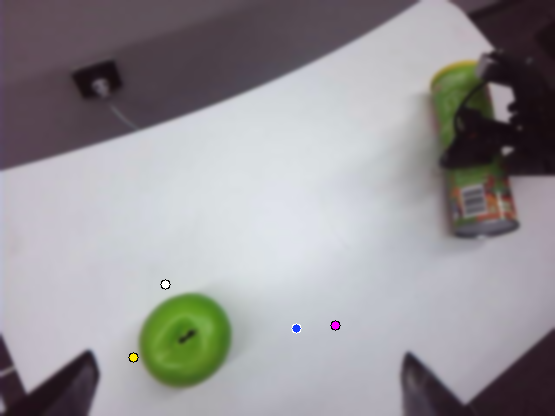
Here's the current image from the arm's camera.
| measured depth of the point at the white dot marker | 412 mm |
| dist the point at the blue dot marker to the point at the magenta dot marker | 43 mm |
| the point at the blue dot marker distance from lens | 416 mm |
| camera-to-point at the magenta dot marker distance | 423 mm |
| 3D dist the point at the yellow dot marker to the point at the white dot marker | 74 mm |
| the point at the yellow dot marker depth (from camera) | 385 mm |
